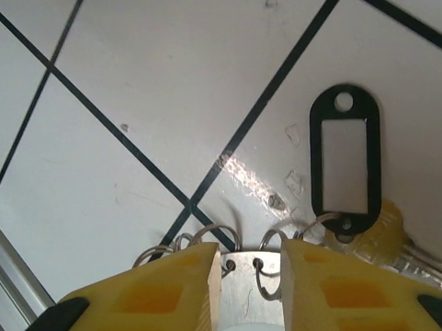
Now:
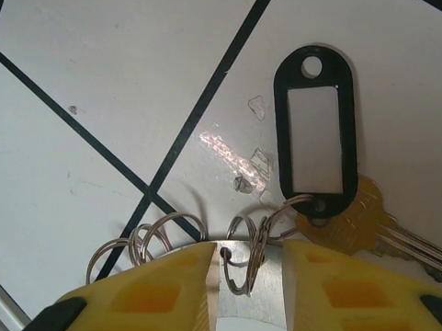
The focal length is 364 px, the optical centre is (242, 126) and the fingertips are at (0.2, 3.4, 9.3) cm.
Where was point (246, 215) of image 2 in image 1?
[279, 229]
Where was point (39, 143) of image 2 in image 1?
[90, 156]
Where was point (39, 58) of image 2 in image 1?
[97, 80]
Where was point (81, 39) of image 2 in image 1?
[137, 66]
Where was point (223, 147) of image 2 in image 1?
[260, 167]
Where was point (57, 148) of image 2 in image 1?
[106, 161]
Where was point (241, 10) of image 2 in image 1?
[283, 50]
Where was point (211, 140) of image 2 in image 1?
[250, 160]
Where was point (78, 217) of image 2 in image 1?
[121, 225]
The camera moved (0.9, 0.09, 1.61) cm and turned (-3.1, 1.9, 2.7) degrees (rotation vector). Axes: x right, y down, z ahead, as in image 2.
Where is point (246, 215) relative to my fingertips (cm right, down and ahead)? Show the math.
In image 1: (279, 229)
Lens distortion: small
Corrected for the turn = (279, 229) rotated by (3.1, -1.9, -2.7) degrees = (271, 206)
Disparity in x = 271 - 246 = 25 px
Pixels from centre = 271 - 242 = 29 px
Depth = (focal length * move right - pixels from centre * move ahead) / disparity = (364 * 0.9 - 29 * 1.61) / 25 = (327.6 - 46.69) / 25 = 280.91 / 25 = 11.2 cm
Right of the camera = (x - centre x) * depth / focal length = (246 - 242) * 11.2 / 364 = 0.1 cm
Down from the camera = (y - centre y) * depth / focal length = (215 - 126) * 11.2 / 364 = 2.7 cm
From the fingertips = (right, down, depth) - fingertips = (0.1, 2.7, 11.2) - (0.2, 3.4, 9.3) = (-0.1, -0.7, 1.9) cm
Would closing now pinch that exact spot? no
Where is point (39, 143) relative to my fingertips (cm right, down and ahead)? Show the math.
In image 1: (90, 156)
Lens distortion: small
Corrected for the turn = (90, 156) rotated by (3.1, -1.9, -2.7) degrees = (77, 144)
Disparity in x = 77 - 39 = 38 px
Pixels from centre = 77 - 242 = -165 px
Depth = (focal length * move right - pixels from centre * move ahead) / disparity = (364 * 0.9 - (-165) * 1.61) / 38 = (327.6 - (-265.65)) / 38 = 593.25 / 38 = 15.6 cm
Right of the camera = (x - centre x) * depth / focal length = (39 - 242) * 15.6 / 364 = -8.7 cm
Down from the camera = (y - centre y) * depth / focal length = (143 - 126) * 15.6 / 364 = 0.7 cm
From the fingertips = (right, down, depth) - fingertips = (-8.7, 0.7, 15.6) - (0.2, 3.4, 9.3) = (-8.9, -2.7, 6.3) cm
Would closing now pinch that exact spot? no
